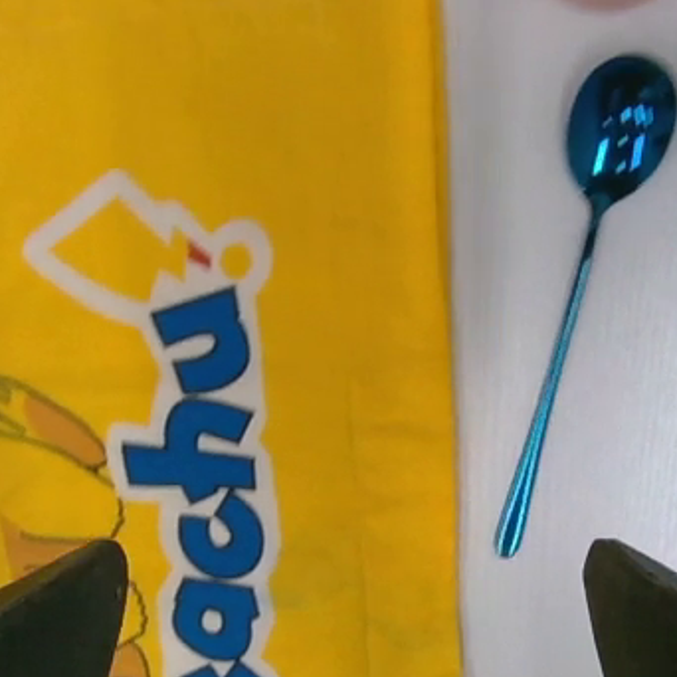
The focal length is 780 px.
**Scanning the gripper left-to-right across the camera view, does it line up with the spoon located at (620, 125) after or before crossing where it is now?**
after

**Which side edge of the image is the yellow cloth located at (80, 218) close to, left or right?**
left

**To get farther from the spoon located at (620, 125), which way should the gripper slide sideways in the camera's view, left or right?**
left

